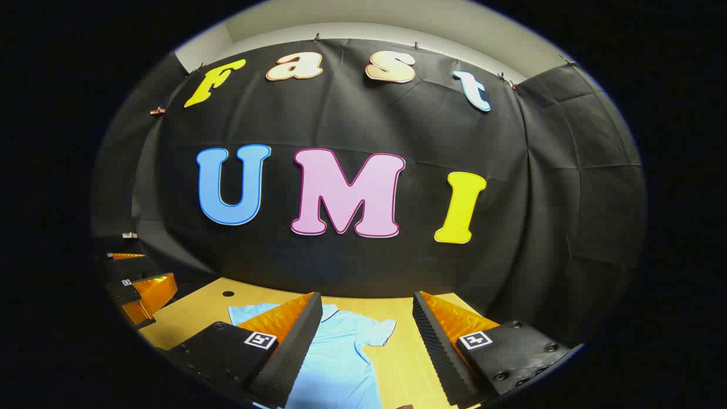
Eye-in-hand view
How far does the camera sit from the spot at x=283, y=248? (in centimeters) Its depth is about 58.0 centimeters.
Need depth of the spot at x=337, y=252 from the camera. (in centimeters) The spot at x=337, y=252 sits about 60.2 centimeters away.
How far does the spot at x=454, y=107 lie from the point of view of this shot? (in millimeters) Maybe 579 millimeters.
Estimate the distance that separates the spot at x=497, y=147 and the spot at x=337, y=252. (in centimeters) Roughly 80.4 centimeters in a straight line.
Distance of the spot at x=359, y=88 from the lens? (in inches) It's 20.7 inches away.
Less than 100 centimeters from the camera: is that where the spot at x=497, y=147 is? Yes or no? yes
